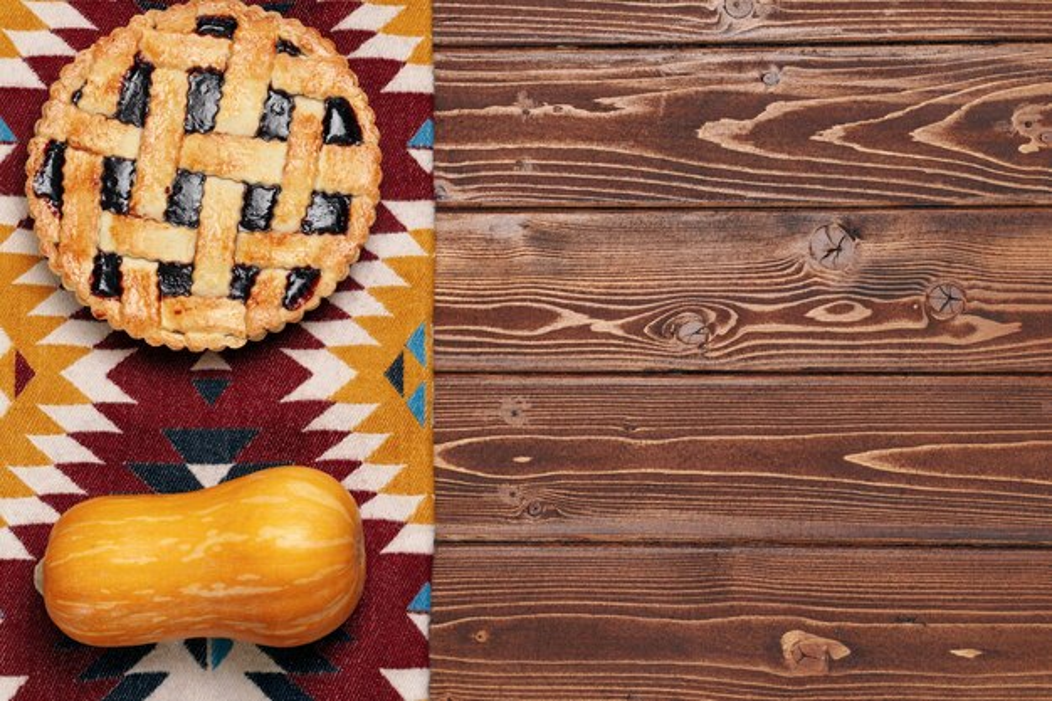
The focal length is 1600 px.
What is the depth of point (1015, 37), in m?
1.239
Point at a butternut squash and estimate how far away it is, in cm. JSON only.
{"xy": [209, 562], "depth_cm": 112.0}
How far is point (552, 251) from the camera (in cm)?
122.7
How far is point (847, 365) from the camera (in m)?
1.226
